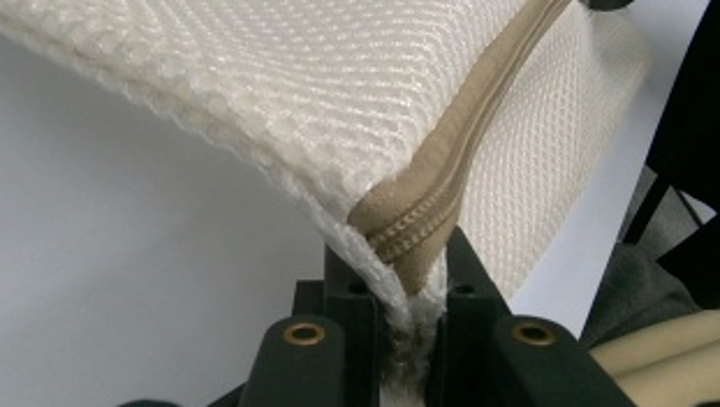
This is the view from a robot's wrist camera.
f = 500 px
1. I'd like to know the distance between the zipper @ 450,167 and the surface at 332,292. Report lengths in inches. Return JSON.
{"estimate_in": 1.4}
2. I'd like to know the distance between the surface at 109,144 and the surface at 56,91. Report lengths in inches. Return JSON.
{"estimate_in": 0.7}
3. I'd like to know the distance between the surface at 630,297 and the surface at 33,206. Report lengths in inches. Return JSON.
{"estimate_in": 11.3}
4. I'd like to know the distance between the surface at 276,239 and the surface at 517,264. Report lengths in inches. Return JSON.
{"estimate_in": 2.9}
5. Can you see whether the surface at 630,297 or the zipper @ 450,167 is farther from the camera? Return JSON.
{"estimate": "surface at 630,297"}
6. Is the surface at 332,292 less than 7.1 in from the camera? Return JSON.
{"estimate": true}
